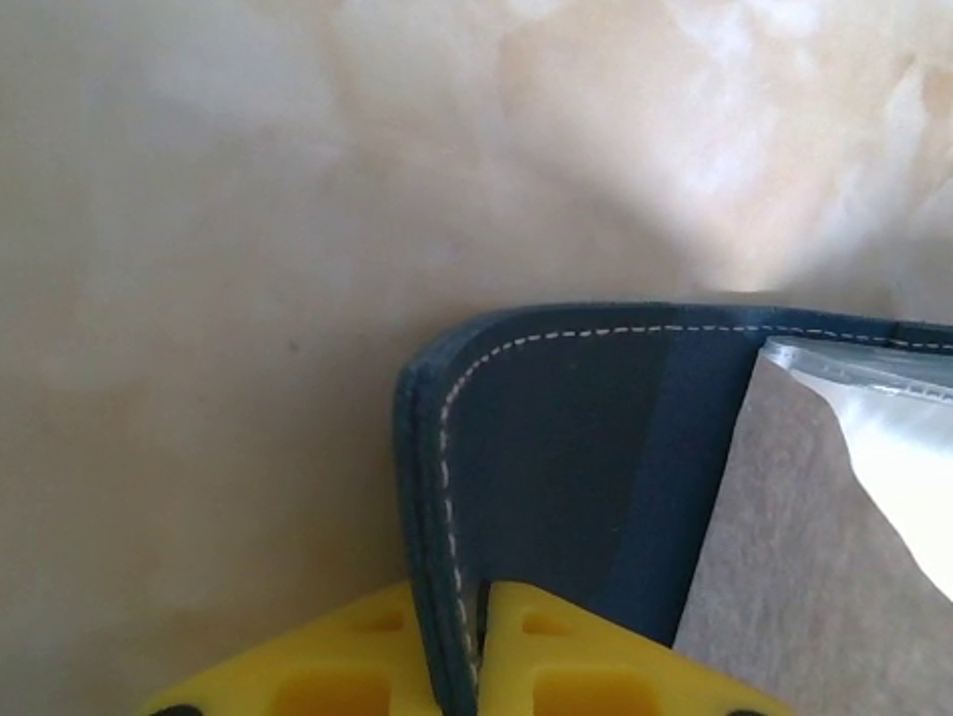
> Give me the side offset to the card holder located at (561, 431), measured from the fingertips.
12 mm to the right.
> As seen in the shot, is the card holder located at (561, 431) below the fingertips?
No.
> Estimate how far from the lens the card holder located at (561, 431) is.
Roughly 96 mm.
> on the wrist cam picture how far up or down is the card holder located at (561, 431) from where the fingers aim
19 mm up.
